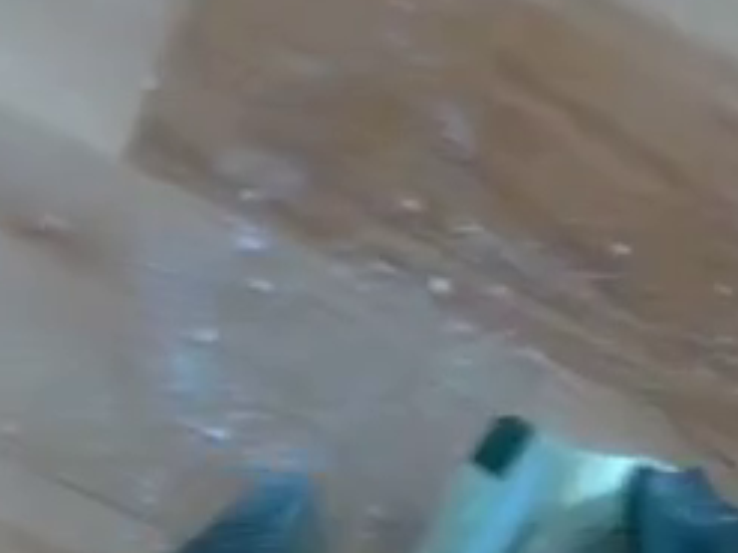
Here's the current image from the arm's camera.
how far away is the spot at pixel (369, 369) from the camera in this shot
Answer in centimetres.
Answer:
The camera is 8.8 cm from the spot at pixel (369, 369).
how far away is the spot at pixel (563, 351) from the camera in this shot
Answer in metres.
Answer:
0.088 m, roughly.
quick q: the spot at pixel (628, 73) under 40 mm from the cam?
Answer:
no
